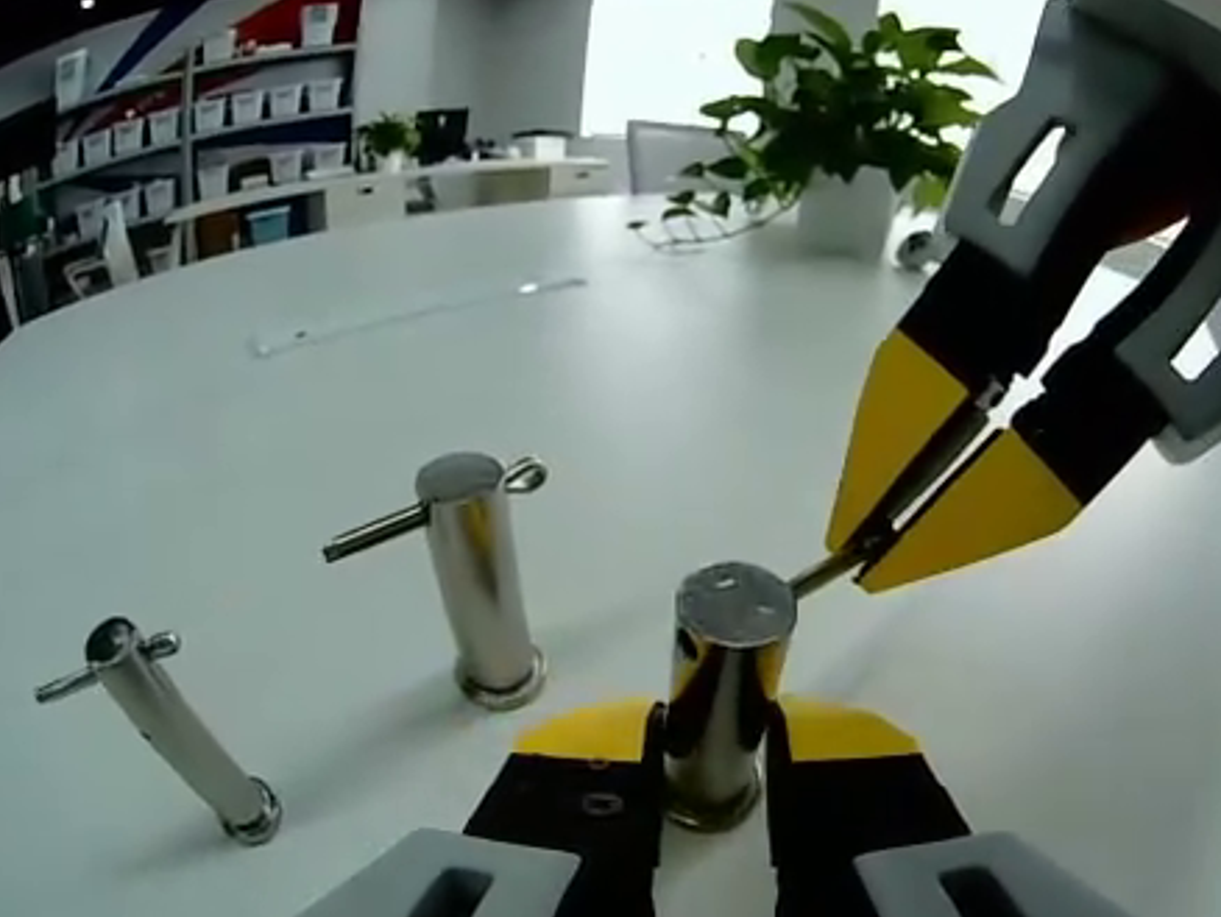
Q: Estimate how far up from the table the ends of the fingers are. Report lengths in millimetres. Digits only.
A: 23
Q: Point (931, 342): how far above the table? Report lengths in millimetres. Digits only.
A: 100
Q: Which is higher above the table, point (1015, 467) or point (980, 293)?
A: point (980, 293)
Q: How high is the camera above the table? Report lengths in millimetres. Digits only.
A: 130
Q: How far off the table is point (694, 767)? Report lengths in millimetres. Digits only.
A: 25
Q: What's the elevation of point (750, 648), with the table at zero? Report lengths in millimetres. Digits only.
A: 60
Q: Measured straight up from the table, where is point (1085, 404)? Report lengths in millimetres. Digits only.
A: 100
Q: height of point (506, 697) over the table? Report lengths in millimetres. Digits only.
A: 0
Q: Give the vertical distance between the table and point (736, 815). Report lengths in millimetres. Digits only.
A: 0
